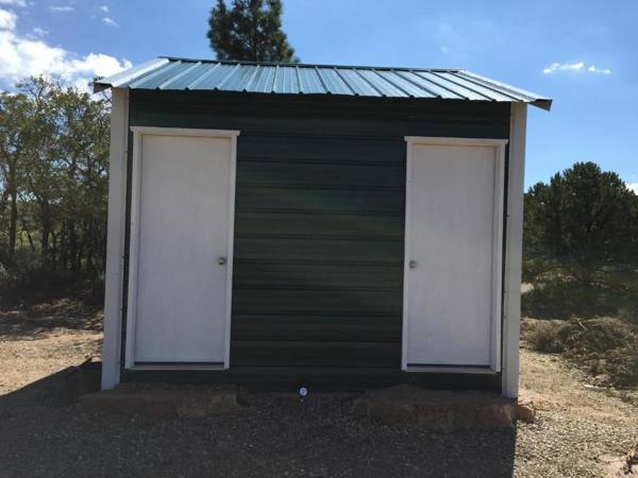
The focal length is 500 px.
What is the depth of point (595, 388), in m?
5.609
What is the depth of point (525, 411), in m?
4.367
